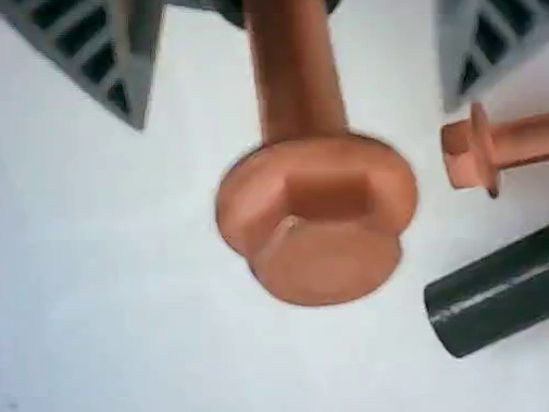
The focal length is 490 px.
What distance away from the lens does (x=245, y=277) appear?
0.792 feet

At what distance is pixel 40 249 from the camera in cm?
22.6

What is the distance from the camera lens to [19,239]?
8.89 inches

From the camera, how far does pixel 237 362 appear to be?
228 millimetres

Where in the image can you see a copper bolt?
[316, 216]

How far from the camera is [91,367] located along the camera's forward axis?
21.6cm

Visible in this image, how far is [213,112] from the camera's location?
0.264 meters

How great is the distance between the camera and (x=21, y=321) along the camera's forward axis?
0.216m

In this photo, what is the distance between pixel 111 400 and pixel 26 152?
0.405 ft

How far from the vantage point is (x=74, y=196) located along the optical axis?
23.7 cm

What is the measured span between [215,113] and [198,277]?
89mm

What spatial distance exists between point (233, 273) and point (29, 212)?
0.100 m

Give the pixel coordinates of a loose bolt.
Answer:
(534, 140)

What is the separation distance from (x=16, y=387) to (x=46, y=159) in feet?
0.343

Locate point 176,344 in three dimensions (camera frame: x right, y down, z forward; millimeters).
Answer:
(-45, 63, 226)

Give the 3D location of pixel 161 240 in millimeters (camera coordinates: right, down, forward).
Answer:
(-55, 17, 239)
